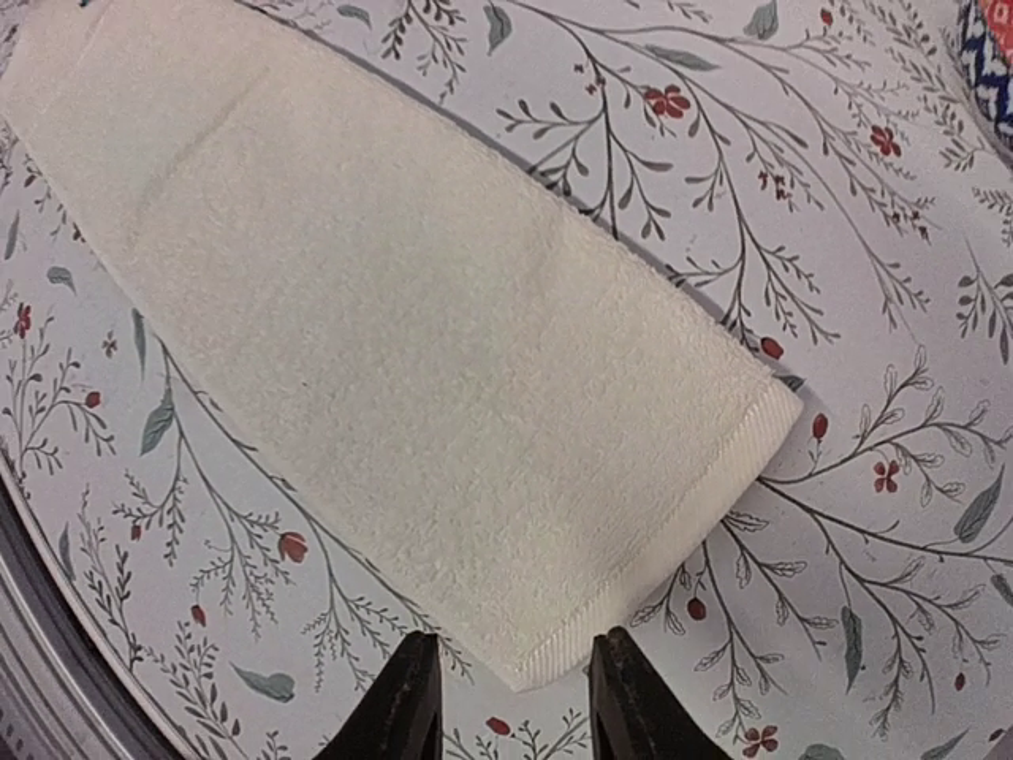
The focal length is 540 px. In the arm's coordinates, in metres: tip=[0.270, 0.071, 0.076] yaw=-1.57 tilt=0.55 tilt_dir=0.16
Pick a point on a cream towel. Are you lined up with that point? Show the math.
Cream towel: pixel (483, 391)
Going straight down, the gripper lands at: (536, 566)
Gap right in the image ≈ -0.016 m
Gap up in the image ≈ 0.055 m
Image right, in the arm's axes = (cos(yaw), sin(yaw)) = (cos(-1.57), sin(-1.57)) = (0.001, -1.000)
Image up, in the arm's axes = (-sin(yaw), cos(yaw)) = (1.000, 0.001)
Move = gap right × image right + gap up × image up = -0.016 × (0.001, -1.000) + 0.055 × (1.000, 0.001) = (0.055, 0.016) m
Target = tip + move = (0.270, 0.071) + (0.055, 0.016) = (0.325, 0.087) m
Distance to move = √(0.055² + 0.016²) = 0.057 m
Lined up (within 0.02 m)? 0.057 ≥ 0.02, so no
